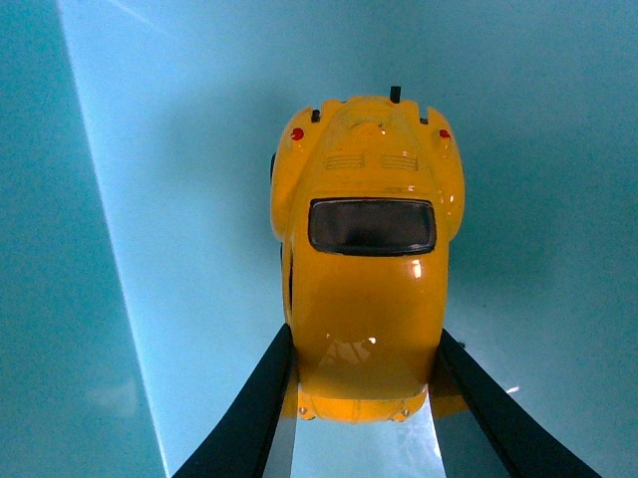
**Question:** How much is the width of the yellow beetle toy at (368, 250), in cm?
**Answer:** 3.6 cm.

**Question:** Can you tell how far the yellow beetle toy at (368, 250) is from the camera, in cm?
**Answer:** 8.1 cm.

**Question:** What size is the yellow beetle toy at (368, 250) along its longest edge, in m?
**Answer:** 0.076 m.

